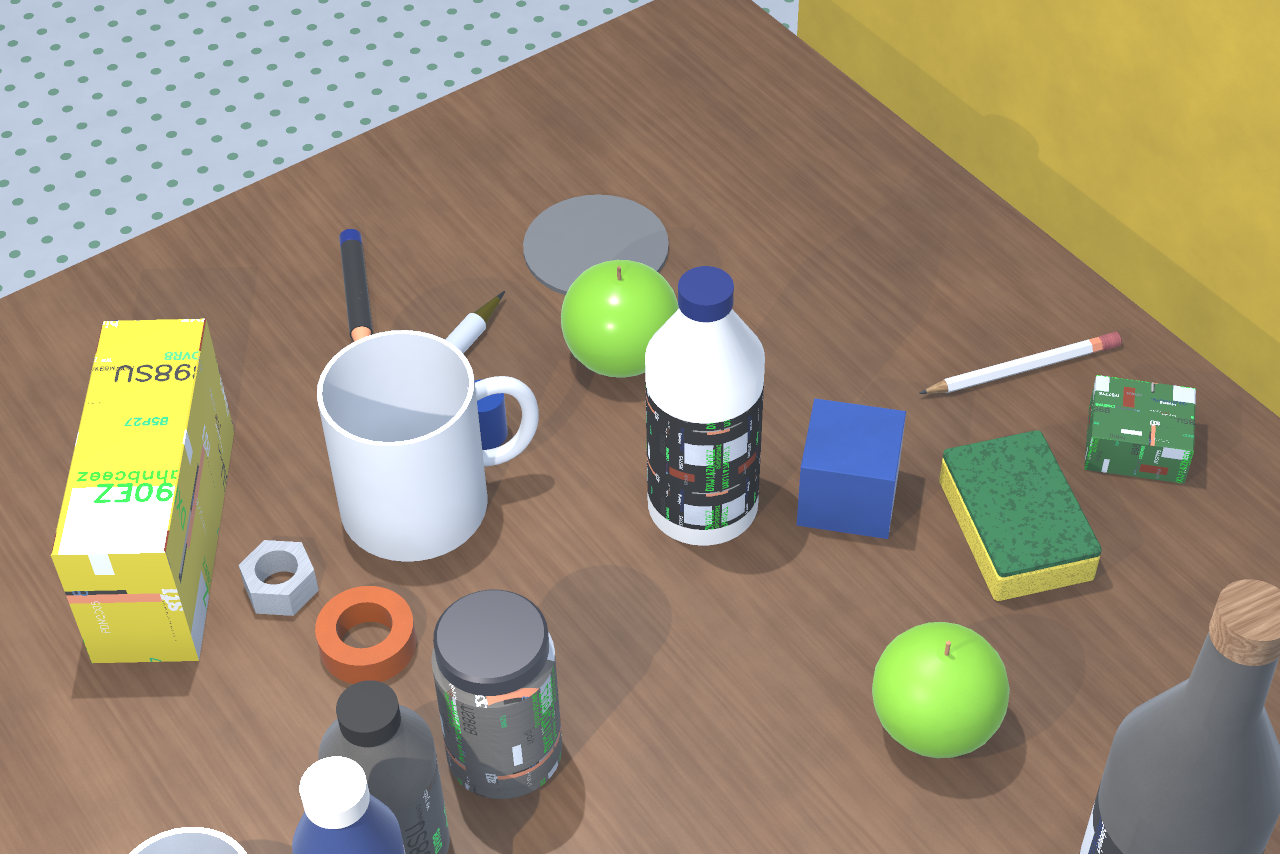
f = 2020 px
Question: How far does the camera sit from the bottle at x=704, y=414?
A) 1.1 metres B) 2.3 metres C) 1.6 metres D) 3.3 metres
Answer: A) 1.1 metres

Question: Is the pencil at x=1026, y=364 less than 0.58 metres from the camera?
A) Yes B) No
Answer: B) No

Question: Let me know the depth of the box at x=146, y=492.
A) 0.6 metres B) 1.1 metres
Answer: B) 1.1 metres

Question: What's the distance to the marker at x=355, y=284 from the camera position?
A) 1.3 metres B) 2.9 metres
Answer: A) 1.3 metres

Question: camera to the spot at x=514, y=678 distance pls
A) 1.0 metres B) 3.5 metres C) 1.9 metres
Answer: A) 1.0 metres

Question: does the spot at x=337, y=348 sit closer to the lens than the spot at x=106, y=510 does
A) Yes B) No
Answer: B) No

Question: How far away does the spot at x=15, y=304 sit from the point where this was shot?
A) 4.9 metres B) 1.3 metres C) 2.6 metres
Answer: B) 1.3 metres

